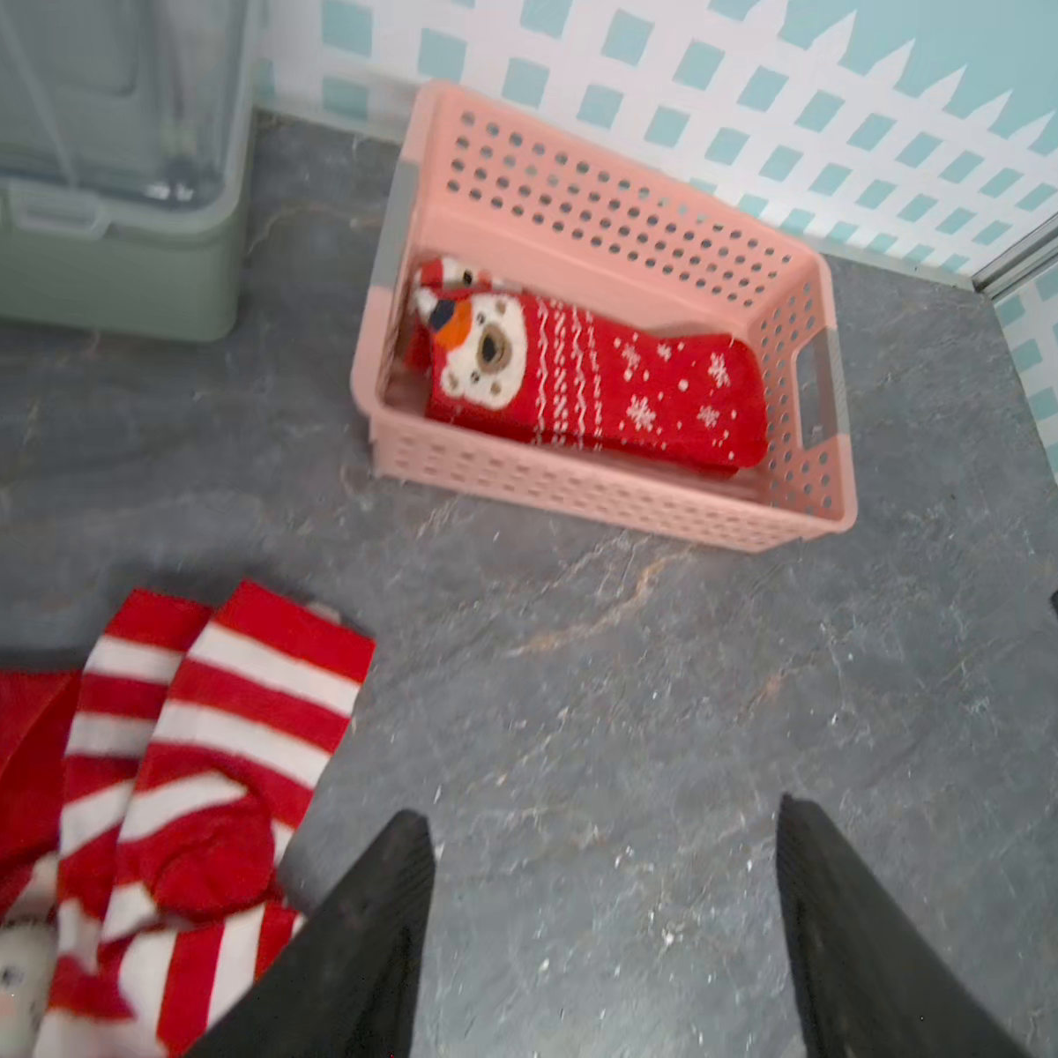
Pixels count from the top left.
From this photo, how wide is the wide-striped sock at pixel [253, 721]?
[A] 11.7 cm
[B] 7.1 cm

[B] 7.1 cm

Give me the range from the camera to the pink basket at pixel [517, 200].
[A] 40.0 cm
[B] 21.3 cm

[A] 40.0 cm

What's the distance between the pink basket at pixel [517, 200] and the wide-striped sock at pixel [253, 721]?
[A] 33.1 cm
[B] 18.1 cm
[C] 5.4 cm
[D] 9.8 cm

[A] 33.1 cm

